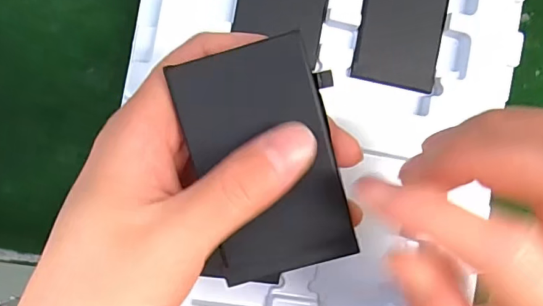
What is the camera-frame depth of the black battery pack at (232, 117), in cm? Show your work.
Edge pixels: (221, 53), (276, 282)
Real size parallel to the image plane ≈ 8.3 cm
Size in the image = √((276 - 221)² + (282 - 53)²) = 236 px
Focal length ≈ 460 px
Depth = focal length · real size / size in the image = 460 · 8.3 / 236 = 16.2 cm
